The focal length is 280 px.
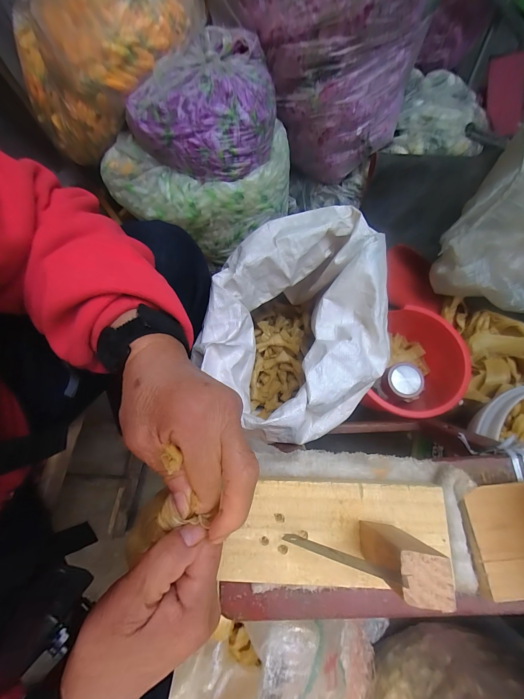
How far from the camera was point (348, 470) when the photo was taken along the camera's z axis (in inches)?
10.24

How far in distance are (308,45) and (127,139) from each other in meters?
0.397

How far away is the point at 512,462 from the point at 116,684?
0.342m

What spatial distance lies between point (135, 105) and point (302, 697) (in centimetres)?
90.9

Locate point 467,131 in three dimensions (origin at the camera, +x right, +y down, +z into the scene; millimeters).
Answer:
(531, -564, 729)

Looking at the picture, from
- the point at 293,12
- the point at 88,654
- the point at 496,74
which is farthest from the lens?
the point at 496,74

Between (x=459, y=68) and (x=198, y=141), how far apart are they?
88.5cm

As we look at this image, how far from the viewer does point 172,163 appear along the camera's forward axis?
22.93 inches

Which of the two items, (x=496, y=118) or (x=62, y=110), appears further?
(x=496, y=118)

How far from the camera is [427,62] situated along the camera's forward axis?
0.832 m

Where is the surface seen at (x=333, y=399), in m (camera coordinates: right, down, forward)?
(0.094, 0.066, 0.374)

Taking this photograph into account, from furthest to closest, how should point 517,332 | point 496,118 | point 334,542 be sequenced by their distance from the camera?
1. point 496,118
2. point 517,332
3. point 334,542

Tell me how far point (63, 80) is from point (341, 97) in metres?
0.541

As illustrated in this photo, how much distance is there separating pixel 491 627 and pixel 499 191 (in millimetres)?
919

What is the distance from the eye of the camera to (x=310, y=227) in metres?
0.408

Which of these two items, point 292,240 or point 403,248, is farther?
point 403,248

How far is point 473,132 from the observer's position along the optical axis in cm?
73.7

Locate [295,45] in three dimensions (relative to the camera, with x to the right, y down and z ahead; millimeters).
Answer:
(64, -583, 541)

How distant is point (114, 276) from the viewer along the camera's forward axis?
21.3 centimetres

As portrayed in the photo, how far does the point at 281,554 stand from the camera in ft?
0.724

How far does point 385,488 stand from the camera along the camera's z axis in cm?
23.5

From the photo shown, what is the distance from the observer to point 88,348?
22.4 cm

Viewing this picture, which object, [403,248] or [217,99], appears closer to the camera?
[217,99]
